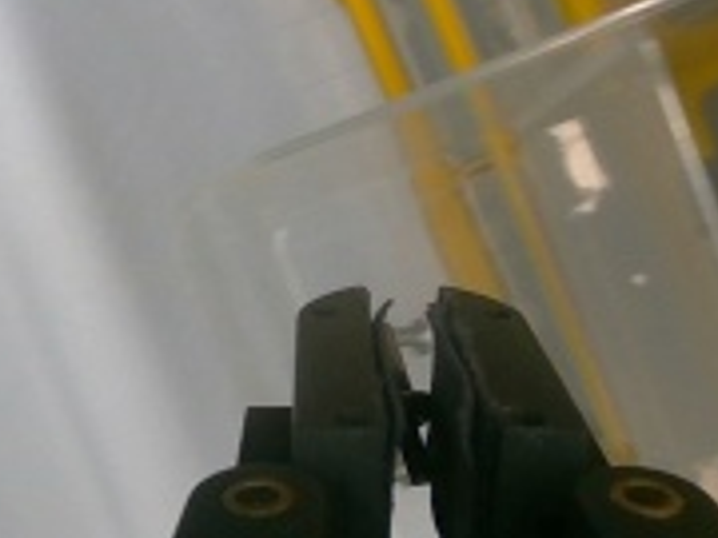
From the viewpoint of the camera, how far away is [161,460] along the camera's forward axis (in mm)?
408

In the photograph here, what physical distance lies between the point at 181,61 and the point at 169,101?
0.020 meters

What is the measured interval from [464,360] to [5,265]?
1.162ft

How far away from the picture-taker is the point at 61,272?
0.407 m

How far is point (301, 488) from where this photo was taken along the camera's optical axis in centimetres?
7.6

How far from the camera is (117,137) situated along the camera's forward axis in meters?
0.413

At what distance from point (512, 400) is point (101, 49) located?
373 millimetres

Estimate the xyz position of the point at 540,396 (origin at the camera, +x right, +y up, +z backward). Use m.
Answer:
(0.018, -0.013, -0.088)

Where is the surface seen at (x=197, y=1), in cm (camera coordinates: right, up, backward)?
(-7.7, 12.5, -42.0)

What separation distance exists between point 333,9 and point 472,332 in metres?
0.347

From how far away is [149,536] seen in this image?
0.405 m

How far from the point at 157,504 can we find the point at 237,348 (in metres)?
0.084

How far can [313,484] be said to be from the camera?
7.7 cm

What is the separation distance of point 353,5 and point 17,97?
162mm

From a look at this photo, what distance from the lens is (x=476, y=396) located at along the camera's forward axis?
3.57 inches

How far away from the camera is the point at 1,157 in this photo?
406 millimetres

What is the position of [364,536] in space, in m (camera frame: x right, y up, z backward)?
(0.001, -0.026, -0.083)

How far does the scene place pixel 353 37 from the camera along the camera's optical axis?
0.428 m
